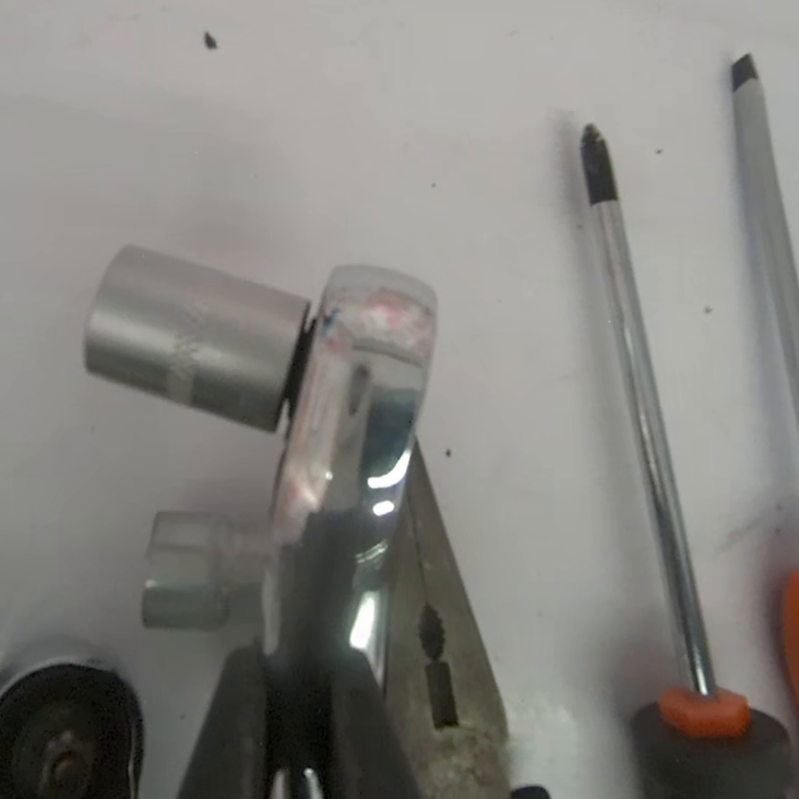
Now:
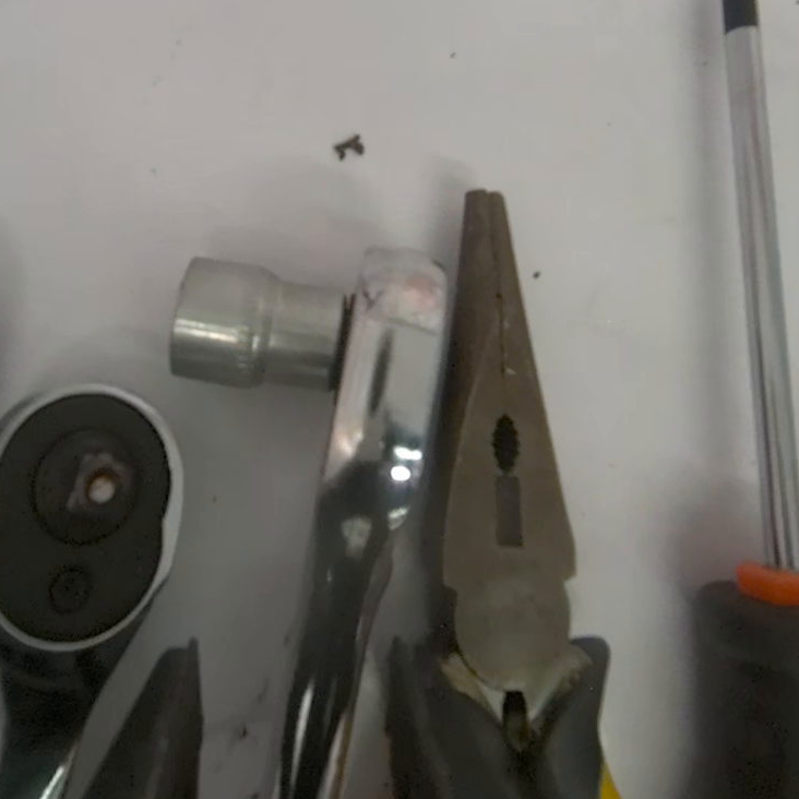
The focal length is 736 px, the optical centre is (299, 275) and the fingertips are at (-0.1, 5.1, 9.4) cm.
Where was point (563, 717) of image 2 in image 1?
out of view
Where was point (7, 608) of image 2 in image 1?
out of view
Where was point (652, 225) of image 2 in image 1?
[547, 388]
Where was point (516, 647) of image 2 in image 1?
out of view
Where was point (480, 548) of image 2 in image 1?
[420, 734]
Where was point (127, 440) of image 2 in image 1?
[90, 704]
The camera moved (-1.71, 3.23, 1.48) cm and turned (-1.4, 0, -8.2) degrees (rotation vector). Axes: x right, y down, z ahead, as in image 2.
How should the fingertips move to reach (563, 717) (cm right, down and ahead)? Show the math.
Same point in image 1: out of view, so can't triangulate
Estimated depth: about 10.7 cm
Right of the camera: about 3.9 cm
Down from the camera: about 6.0 cm
From the fingertips = (right, down, depth) - fingertips = (3.9, 6.0, 10.7) - (-0.1, 5.1, 9.4) = (4.0, 0.9, 1.3) cm
Would the fingertips close on that exact spot? maybe
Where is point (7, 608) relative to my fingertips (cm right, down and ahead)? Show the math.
Same point in image 1: out of view, so can't triangulate
Estimated depth: about 9.2 cm
Right of the camera: about -3.7 cm
Down from the camera: about 3.9 cm
From the fingertips = (right, down, depth) - fingertips = (-3.7, 3.9, 9.2) - (-0.1, 5.1, 9.4) = (-3.6, -1.2, -0.2) cm
Would the fingertips close on that exact spot? maybe
